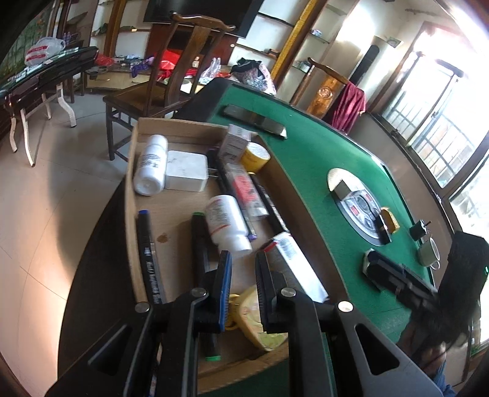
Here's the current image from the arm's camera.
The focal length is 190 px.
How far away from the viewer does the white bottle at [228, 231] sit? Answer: 17.1 centimeters.
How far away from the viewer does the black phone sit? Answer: 41.2 centimeters.
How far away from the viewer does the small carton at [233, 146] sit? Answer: 26.1 centimeters.
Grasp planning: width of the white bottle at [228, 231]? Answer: 3.5 centimeters.
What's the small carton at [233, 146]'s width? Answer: 3.4 centimeters.
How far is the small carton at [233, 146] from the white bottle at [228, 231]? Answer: 14.1 centimeters.
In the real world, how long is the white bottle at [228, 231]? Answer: 6.4 centimeters.
